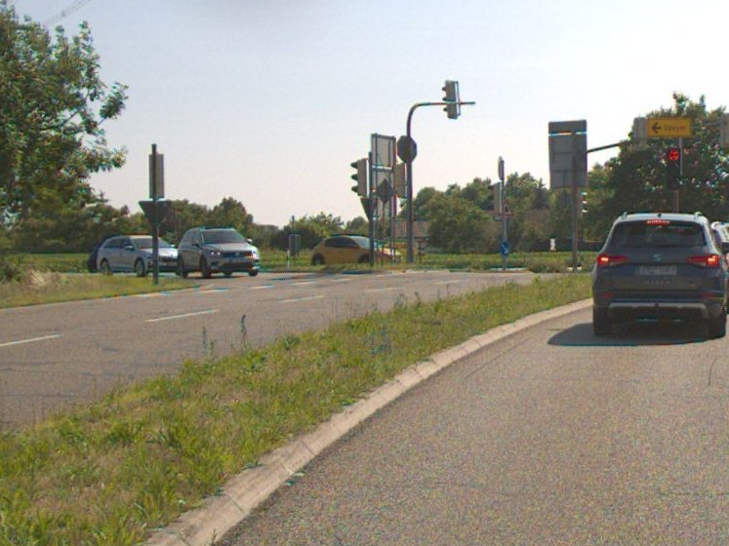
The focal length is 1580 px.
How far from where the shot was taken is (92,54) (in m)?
31.6

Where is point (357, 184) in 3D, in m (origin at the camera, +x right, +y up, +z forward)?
(-0.21, 2.71, 50.79)

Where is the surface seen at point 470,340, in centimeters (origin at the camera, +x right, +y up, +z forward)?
(125, -76, 1849)

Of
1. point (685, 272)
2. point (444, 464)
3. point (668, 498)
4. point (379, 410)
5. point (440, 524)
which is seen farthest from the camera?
point (685, 272)

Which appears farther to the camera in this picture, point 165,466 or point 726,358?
point 726,358

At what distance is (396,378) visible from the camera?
14048 millimetres

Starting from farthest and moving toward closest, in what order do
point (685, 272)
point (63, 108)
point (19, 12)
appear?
point (63, 108), point (19, 12), point (685, 272)

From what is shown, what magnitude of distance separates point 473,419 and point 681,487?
3.18 metres

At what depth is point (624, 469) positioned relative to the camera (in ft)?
31.0

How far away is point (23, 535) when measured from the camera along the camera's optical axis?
6631 mm

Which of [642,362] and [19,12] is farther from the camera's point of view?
[19,12]

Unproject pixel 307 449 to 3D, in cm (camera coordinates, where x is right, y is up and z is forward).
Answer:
(-35, -106, 1009)

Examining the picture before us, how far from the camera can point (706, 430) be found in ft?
36.7

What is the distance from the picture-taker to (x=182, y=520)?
7.53m

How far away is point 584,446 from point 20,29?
74.0ft

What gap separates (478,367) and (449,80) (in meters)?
42.9

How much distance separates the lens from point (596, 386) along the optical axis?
1419cm

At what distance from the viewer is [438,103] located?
185 ft

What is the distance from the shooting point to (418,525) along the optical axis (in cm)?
788

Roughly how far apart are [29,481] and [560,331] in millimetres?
14081

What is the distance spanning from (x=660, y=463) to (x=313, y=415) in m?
2.58

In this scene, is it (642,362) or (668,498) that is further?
(642,362)

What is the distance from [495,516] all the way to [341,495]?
1.00 metres
